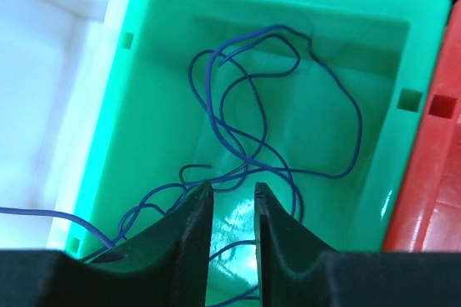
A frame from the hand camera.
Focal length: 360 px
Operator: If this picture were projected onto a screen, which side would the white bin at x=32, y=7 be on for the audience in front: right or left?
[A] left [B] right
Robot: A
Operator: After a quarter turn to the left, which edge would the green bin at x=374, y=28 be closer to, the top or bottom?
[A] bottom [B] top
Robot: B
